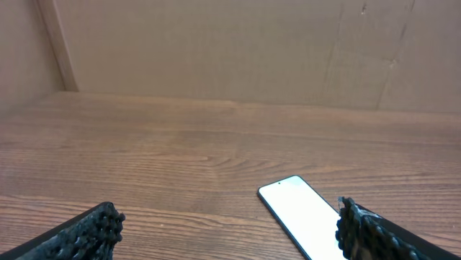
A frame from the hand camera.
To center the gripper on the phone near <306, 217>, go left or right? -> Right
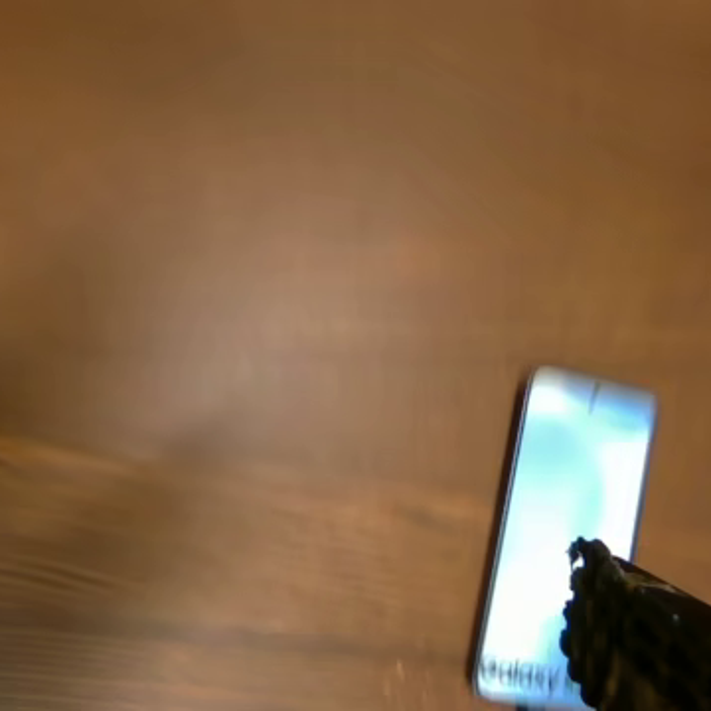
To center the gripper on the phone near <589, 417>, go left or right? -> Right
